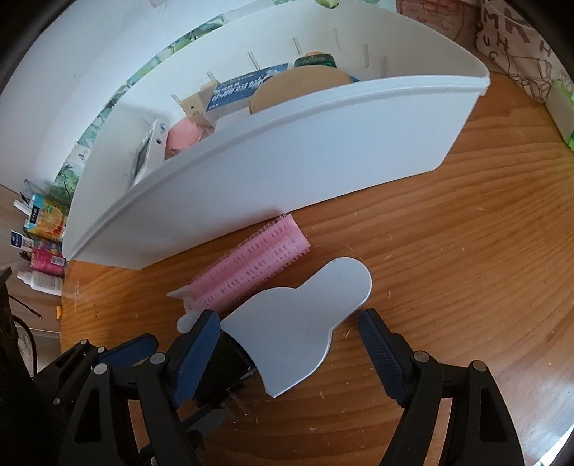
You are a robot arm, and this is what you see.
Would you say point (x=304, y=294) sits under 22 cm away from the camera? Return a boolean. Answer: true
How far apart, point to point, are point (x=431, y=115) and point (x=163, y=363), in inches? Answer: Close to 5.9 in.
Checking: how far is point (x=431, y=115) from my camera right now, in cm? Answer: The camera is 6.9 cm from point (x=431, y=115).
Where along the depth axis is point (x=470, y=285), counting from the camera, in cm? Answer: 10.4 cm from the camera.
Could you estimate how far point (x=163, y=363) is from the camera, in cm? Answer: It's 6.6 cm away.
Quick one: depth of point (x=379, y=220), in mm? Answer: I'd estimate 131 mm.
